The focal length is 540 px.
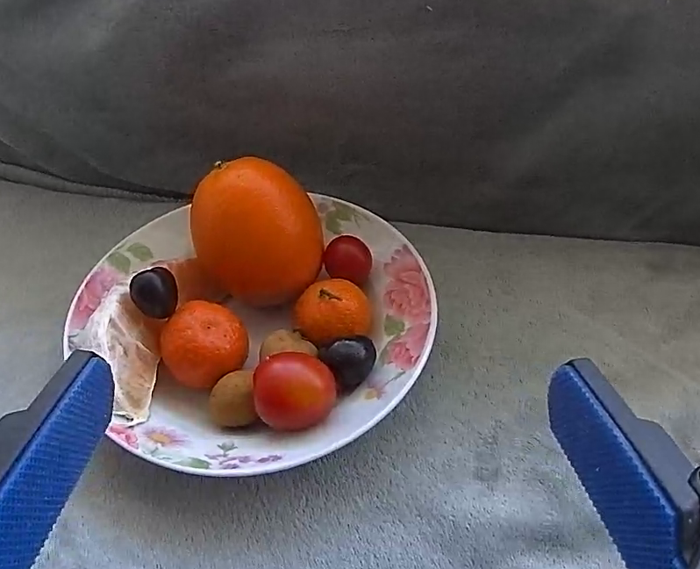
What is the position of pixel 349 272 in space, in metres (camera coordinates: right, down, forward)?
(0.000, -0.006, 0.267)

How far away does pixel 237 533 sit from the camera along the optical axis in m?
0.199

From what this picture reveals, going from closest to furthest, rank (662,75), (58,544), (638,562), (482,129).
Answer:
(638,562) → (58,544) → (662,75) → (482,129)

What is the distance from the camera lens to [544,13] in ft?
0.753

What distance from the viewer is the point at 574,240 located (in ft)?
1.047

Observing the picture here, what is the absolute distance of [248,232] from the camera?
245 millimetres

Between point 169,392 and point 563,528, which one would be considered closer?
point 563,528

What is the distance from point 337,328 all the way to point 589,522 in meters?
0.140

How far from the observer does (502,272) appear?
0.994ft

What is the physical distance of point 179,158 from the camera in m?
0.334

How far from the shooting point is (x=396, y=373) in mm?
224

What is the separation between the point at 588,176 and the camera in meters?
0.289

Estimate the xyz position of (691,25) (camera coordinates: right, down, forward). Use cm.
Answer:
(17.6, -12.3, 21.1)

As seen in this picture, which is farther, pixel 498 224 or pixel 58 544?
pixel 498 224

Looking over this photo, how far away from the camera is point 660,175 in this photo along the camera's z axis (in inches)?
10.87

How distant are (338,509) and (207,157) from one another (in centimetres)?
22.8

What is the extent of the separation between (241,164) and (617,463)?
0.215 m

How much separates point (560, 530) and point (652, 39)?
0.233 meters

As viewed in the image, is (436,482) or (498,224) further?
(498,224)

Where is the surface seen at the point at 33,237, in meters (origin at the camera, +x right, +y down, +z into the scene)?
(-0.224, -0.027, 0.337)

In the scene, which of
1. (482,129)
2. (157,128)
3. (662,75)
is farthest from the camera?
(157,128)

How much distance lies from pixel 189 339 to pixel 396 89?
167 millimetres

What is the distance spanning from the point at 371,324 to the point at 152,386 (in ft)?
0.349
